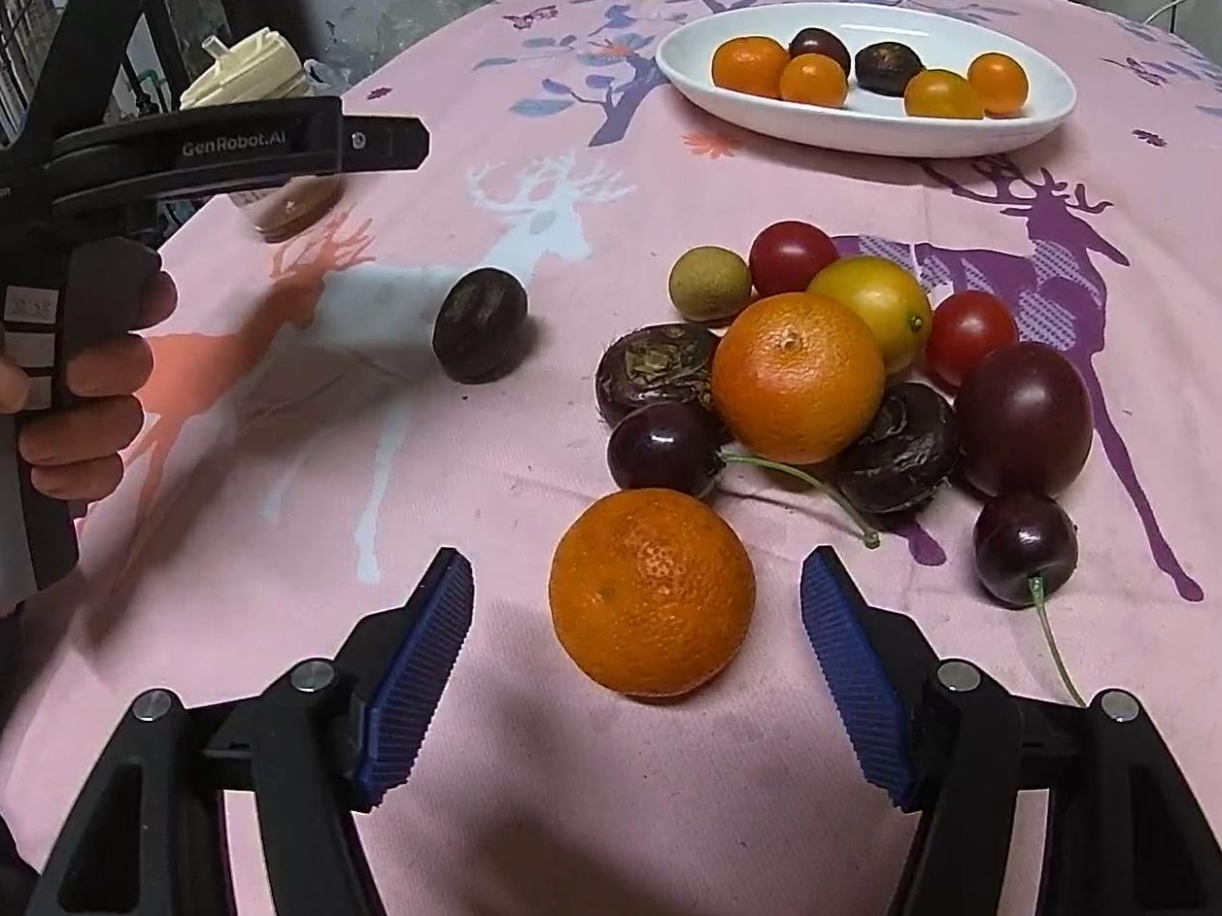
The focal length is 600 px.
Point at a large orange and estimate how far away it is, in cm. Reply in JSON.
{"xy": [648, 577], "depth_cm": 10.9}
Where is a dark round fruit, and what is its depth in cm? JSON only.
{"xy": [1026, 415], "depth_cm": 12.0}
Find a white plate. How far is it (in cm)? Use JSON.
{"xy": [869, 125], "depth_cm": 22.1}
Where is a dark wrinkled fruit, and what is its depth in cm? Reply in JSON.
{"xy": [481, 323], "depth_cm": 18.9}
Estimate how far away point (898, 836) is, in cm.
9.2
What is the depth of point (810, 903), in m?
0.09
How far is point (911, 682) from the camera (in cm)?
7.4
